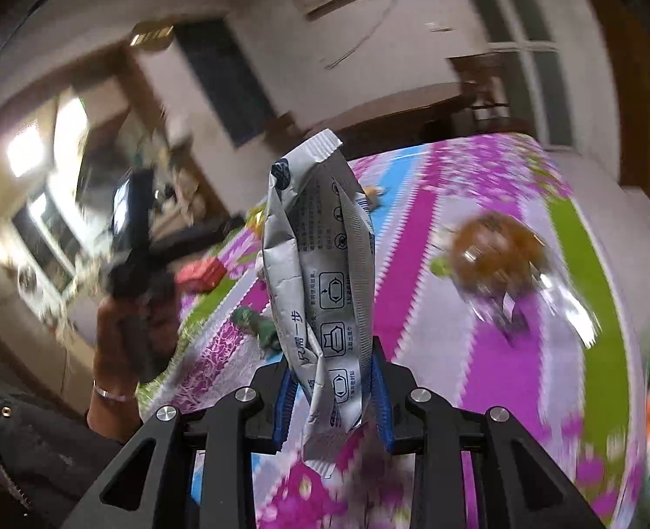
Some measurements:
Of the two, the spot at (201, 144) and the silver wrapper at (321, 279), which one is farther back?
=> spot at (201, 144)
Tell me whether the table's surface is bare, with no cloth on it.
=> No, a cloth covers it.
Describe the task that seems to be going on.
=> A gripper is being used to pick up or move a silvery-white packet over a table.
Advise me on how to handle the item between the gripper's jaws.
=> Hold the packet gently but securely so that it doesn't get crushed, torn or dropped.
